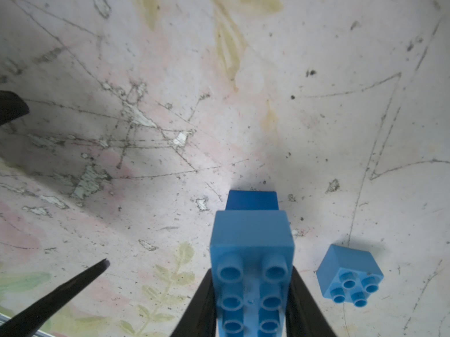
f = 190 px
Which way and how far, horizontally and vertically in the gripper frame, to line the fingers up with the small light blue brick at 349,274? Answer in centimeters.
Go 6.8 centimeters right and 3.2 centimeters down.
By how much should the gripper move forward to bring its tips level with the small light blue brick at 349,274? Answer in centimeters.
Approximately 2.6 centimeters.
